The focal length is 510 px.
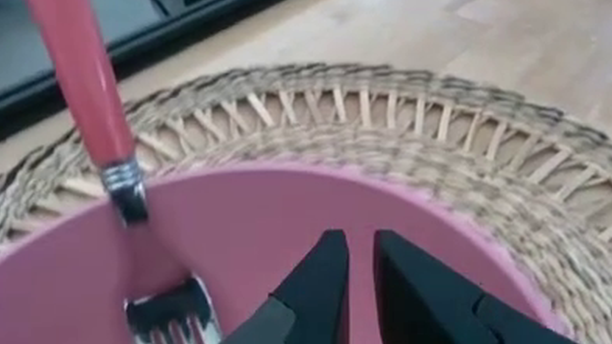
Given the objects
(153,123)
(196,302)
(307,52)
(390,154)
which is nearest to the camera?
(196,302)

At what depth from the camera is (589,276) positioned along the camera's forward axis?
0.686 ft

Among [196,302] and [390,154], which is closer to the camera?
[196,302]

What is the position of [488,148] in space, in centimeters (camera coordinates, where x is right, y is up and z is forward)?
(9.9, 1.3, 27.2)

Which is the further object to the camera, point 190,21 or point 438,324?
point 190,21

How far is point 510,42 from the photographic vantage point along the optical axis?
365mm

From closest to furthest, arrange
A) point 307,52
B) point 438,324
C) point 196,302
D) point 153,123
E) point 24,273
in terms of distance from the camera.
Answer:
point 438,324 → point 24,273 → point 196,302 → point 153,123 → point 307,52

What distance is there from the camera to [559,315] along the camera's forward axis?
196 mm

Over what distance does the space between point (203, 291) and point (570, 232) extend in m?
0.165

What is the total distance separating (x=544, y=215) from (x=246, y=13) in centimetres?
27.3

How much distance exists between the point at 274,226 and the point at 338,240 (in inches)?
2.45

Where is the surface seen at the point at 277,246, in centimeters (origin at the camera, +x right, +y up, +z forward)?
(-0.9, -2.4, 16.2)

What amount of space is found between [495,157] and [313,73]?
127 mm

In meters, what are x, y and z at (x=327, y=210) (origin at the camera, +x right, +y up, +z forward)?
(0.007, -0.012, 0.153)

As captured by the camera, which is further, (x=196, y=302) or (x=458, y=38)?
(x=458, y=38)

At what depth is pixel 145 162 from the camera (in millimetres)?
270

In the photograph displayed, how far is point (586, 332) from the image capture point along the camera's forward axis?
190 mm

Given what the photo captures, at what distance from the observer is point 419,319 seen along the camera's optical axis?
74mm

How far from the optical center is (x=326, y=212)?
0.153m

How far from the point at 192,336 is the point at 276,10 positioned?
0.313 meters

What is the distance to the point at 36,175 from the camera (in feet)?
0.851

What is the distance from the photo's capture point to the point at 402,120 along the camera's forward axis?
0.295m
